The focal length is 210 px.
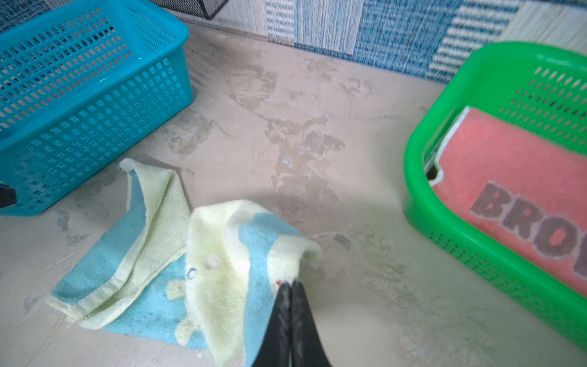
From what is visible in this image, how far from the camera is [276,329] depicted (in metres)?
0.068

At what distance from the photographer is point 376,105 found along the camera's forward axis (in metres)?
0.343

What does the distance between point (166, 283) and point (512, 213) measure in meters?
0.364

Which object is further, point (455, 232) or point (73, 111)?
point (73, 111)

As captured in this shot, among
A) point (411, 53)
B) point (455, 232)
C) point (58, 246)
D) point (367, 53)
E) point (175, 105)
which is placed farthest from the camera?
point (367, 53)

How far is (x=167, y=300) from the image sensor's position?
21.9 centimetres

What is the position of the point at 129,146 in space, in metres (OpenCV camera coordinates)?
(-0.255, -0.050, 0.328)

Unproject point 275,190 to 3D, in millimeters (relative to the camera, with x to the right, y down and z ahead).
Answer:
(-20, 13, 284)

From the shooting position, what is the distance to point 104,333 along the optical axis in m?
0.220

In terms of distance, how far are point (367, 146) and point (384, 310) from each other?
0.650ft

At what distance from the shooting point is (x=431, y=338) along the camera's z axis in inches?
7.95

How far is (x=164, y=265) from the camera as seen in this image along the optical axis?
237mm

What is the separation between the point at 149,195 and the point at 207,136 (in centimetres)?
12.0

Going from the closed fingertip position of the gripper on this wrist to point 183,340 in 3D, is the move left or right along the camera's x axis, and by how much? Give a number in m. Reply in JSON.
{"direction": "left", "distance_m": 0.104}

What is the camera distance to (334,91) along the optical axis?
36.5 centimetres

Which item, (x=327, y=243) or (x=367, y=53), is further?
(x=367, y=53)

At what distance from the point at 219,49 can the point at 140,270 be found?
0.419 meters

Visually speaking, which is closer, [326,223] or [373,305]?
[373,305]

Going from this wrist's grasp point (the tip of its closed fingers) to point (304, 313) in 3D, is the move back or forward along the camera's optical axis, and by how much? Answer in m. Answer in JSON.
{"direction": "back", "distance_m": 0.020}

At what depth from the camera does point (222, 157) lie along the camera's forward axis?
0.314m

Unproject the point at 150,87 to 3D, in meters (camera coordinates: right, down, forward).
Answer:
(-0.197, -0.122, 0.291)

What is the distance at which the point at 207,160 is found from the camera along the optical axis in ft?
1.029

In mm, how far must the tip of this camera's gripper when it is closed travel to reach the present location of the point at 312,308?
148

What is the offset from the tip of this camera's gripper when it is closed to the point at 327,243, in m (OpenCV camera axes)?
(0.046, 0.020, 0.153)

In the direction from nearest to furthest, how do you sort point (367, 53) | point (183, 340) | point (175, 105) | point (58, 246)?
1. point (183, 340)
2. point (58, 246)
3. point (175, 105)
4. point (367, 53)

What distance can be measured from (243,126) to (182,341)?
0.270 metres

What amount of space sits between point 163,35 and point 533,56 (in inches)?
19.74
